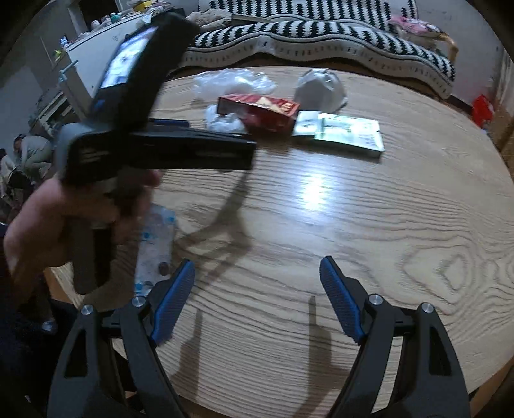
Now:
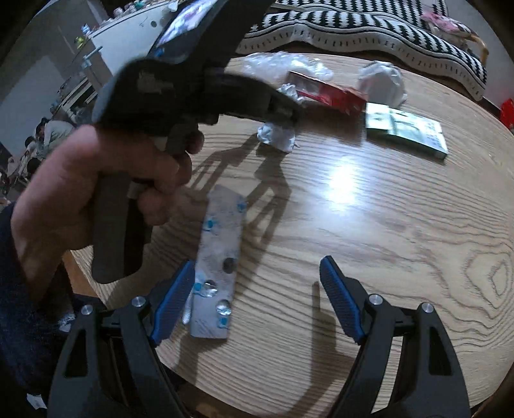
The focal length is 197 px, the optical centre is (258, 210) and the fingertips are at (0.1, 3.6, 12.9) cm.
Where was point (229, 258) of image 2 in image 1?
[163, 263]
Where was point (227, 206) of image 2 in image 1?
[160, 220]
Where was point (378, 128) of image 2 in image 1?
[304, 135]
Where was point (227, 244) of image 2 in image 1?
[161, 251]
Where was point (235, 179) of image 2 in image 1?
[173, 193]
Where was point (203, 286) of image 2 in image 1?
[143, 286]
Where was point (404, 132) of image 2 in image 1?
[332, 135]
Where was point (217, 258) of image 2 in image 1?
[153, 263]
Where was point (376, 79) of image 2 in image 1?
[308, 87]
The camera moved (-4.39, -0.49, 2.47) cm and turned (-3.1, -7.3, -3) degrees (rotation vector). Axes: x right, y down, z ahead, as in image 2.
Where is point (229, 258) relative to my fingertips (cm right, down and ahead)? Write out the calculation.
Match in image 1: (163, 263)
Lens distortion: too large to triangulate
Depth by eye ≈ 14.1 cm
Right of the camera ≈ -2.1 cm
Down from the camera ≈ 3.6 cm
Offset = (right, down, depth) - fingertips = (-2.1, 3.6, 14.1) - (0.1, 3.6, 12.9) = (-2.2, 0.0, 1.2) cm
Between the fingers? maybe
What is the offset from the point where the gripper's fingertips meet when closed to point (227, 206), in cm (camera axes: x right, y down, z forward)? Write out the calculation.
Match in image 1: (160, 220)
Lens distortion: too large to triangulate
Depth by eye ≈ 15.5 cm
Right of the camera = (x - centre x) × depth / focal length = (227 - 258) × 15.5 / 197 = -2.4 cm
Down from the camera = (y - centre y) × depth / focal length = (206 - 210) × 15.5 / 197 = -0.3 cm
Offset = (right, down, depth) - fingertips = (-2.4, -0.3, 15.5) - (0.1, 3.6, 12.9) = (-2.5, -3.9, 2.6) cm
Between the fingers? no
